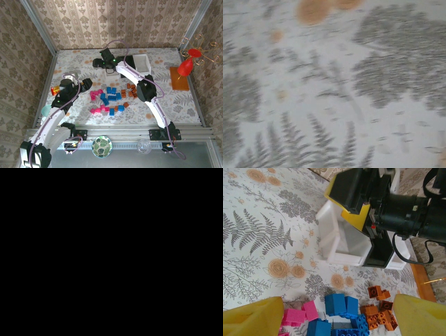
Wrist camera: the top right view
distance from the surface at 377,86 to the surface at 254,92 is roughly 14.0 cm
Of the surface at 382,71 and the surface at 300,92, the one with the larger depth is the surface at 300,92.
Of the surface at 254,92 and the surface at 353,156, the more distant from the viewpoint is the surface at 254,92.
